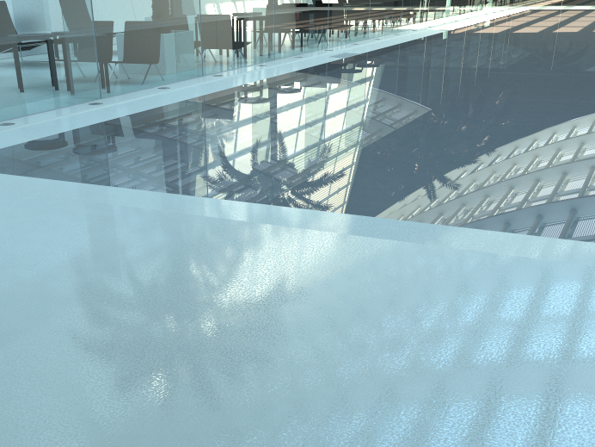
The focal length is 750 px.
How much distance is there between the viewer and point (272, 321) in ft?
11.7

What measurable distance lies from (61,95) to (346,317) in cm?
757

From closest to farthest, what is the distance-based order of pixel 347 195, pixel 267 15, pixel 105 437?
pixel 105 437
pixel 347 195
pixel 267 15

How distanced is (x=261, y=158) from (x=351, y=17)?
13.0m

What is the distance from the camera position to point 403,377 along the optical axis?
9.95 feet

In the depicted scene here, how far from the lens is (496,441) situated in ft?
8.48

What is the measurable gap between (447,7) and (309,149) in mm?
21774

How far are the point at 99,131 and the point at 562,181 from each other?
5.01 m

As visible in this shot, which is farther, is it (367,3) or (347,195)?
(367,3)

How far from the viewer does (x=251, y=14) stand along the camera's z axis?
48.4ft

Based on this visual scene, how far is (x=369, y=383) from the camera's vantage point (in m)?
2.98

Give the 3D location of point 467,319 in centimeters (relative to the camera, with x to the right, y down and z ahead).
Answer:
(80, 46, 360)

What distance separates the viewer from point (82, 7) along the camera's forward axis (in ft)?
34.0

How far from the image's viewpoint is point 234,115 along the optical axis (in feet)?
31.8

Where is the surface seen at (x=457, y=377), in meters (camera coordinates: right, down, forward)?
(0.65, 0.62, 3.04)

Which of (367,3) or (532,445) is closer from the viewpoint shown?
(532,445)

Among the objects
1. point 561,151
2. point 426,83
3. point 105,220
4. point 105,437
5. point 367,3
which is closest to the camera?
point 105,437

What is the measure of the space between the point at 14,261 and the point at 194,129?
4.61 metres

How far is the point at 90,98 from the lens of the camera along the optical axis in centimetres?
1065

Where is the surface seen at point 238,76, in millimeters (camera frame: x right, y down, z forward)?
(-1027, -2455, 13530)

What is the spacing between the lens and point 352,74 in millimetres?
13785

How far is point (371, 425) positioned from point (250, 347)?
0.80 m

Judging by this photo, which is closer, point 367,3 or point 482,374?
point 482,374
